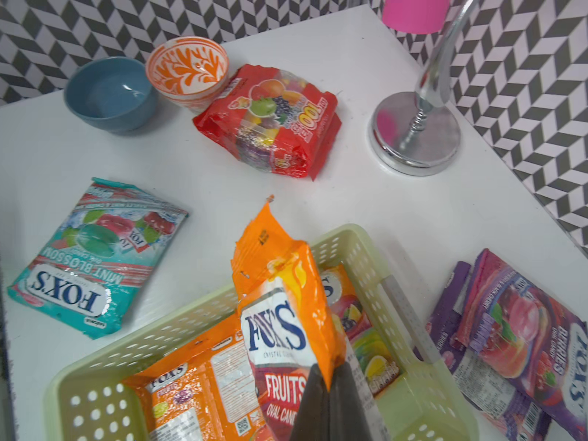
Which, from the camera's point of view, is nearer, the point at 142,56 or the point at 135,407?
the point at 135,407

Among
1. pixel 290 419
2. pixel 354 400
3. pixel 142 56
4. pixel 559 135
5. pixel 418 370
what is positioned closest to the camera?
pixel 354 400

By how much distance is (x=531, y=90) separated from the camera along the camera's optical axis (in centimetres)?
32.8

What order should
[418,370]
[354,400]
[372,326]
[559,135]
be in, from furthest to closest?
[559,135] > [372,326] > [418,370] > [354,400]

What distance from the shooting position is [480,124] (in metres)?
0.411

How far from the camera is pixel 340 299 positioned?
0.288 m

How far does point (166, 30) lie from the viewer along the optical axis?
0.479m

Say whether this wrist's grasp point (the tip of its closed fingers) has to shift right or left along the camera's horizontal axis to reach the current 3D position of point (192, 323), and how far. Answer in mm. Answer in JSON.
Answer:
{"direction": "left", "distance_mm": 116}

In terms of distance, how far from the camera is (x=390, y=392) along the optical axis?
25.7 centimetres

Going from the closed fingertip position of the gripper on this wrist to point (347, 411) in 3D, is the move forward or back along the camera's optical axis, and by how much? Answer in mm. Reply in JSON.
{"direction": "back", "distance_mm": 30}

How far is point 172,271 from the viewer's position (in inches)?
13.25

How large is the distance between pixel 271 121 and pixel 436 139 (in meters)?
0.269

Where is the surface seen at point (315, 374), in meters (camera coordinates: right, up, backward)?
(0.007, -0.047, -0.078)

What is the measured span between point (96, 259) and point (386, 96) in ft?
1.693

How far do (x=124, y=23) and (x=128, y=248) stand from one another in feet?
1.209

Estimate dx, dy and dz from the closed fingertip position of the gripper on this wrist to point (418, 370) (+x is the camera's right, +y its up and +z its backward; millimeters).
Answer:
(118, -88, -143)

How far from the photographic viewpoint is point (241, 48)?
0.520 m

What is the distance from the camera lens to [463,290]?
0.991 ft

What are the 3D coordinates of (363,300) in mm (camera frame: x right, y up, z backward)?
(86, -91, -289)

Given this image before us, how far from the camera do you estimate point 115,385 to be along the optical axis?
252 millimetres

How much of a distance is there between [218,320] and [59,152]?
36.1 centimetres

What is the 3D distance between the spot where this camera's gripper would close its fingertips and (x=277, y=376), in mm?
29

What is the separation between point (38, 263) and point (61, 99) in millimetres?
290

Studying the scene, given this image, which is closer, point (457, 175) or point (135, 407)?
point (135, 407)

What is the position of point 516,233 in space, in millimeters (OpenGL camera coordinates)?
(344, -19, -353)

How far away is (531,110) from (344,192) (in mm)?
287

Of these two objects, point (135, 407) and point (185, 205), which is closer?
point (135, 407)
